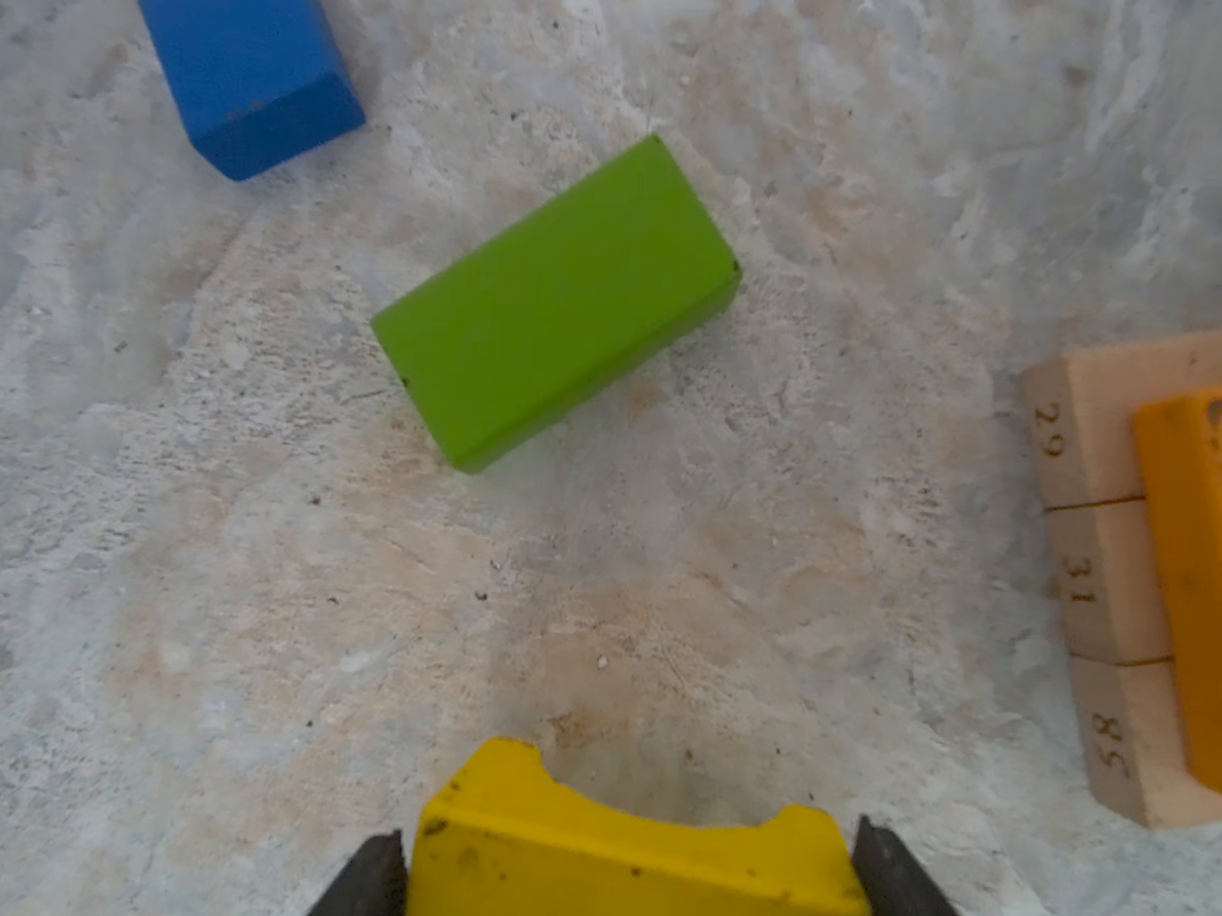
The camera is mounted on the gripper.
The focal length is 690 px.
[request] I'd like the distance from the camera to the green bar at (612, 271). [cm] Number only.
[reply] 12.1
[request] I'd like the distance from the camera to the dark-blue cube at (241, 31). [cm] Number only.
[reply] 12.7
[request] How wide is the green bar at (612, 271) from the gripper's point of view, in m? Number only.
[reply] 0.031
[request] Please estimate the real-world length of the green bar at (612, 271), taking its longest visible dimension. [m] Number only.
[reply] 0.060
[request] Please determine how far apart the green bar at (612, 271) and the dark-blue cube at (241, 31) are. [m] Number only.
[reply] 0.080
